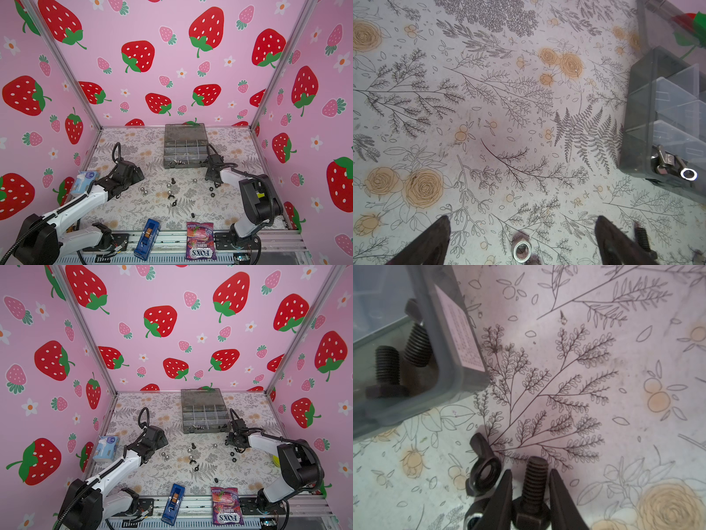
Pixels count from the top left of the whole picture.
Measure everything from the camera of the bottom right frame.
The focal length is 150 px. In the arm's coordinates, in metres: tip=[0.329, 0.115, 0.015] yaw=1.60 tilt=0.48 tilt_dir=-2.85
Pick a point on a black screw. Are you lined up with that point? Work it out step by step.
Black screw: at (533, 490)
Where the gripper would land: (529, 478)
Offset right in the image: about 0.003 m
Offset up in the image: about -0.003 m
Image right, in the arm's axes = (cos(yaw), sin(yaw)) = (cos(1.60), sin(1.60)) = (-0.029, 1.000)
Image up, in the arm's axes = (-sin(yaw), cos(yaw)) = (-1.000, -0.029)
Move = offset right * image right + offset up * image up = 0.003 * (-0.029, 1.000) + (-0.003) * (-1.000, -0.029) = (0.003, 0.003) m
Target = tip + move = (0.329, 0.115) + (0.003, 0.003) = (0.332, 0.118) m
Length of the move = sqrt(0.003^2 + 0.003^2) = 0.004 m
Lined up (within 0.02 m)? 0.004 < 0.02, so yes
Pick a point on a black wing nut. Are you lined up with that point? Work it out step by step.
Black wing nut: at (482, 471)
Where the gripper would land: (529, 478)
Offset right in the image: about -0.028 m
Offset up in the image: about 0.007 m
Image right, in the arm's axes = (cos(yaw), sin(yaw)) = (cos(1.60), sin(1.60)) = (-0.029, 1.000)
Image up, in the arm's axes = (-sin(yaw), cos(yaw)) = (-1.000, -0.029)
Move = offset right * image right + offset up * image up = -0.028 * (-0.029, 1.000) + 0.007 * (-1.000, -0.029) = (-0.006, -0.028) m
Target = tip + move = (0.329, 0.115) + (-0.006, -0.028) = (0.323, 0.087) m
Length of the move = sqrt((-0.006)^2 + (-0.028)^2) = 0.029 m
Lined up (within 0.02 m)? 0.029 >= 0.02, so no
